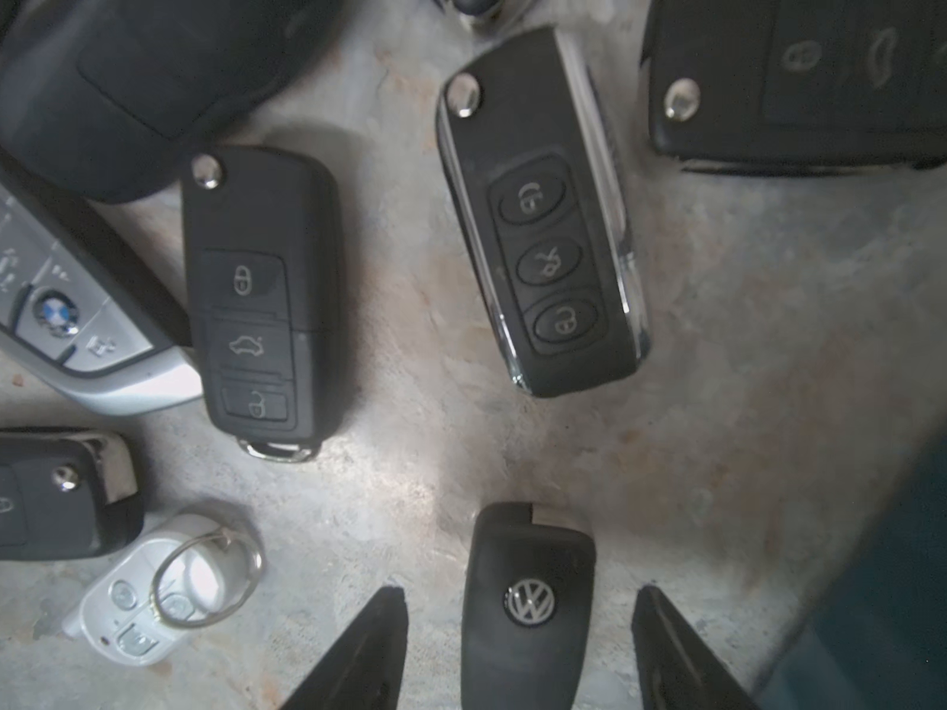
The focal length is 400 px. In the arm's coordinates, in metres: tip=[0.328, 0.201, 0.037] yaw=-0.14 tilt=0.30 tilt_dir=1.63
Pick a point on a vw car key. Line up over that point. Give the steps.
Vw car key: at (527, 645)
Where the gripper would land: (519, 583)
Gap right in the picture ~ 0.002 m
Gap up in the picture ~ -0.016 m
Picture right, in the arm's axes = (cos(yaw), sin(yaw)) = (cos(-0.14), sin(-0.14)) = (0.990, -0.140)
Picture up, in the arm's axes = (-sin(yaw), cos(yaw)) = (0.140, 0.990)
Move = gap right * picture right + gap up * picture up = 0.002 * (0.990, -0.140) + (-0.016) * (0.140, 0.990) = (0.000, -0.016) m
Goal = tip + move = (0.328, 0.201) + (0.000, -0.016) = (0.328, 0.185) m
Length of the move = sqrt(0.000**2 + (-0.016)**2) = 0.016 m
Lined up before the move (within 0.02 m)? 0.016 < 0.02, so yes
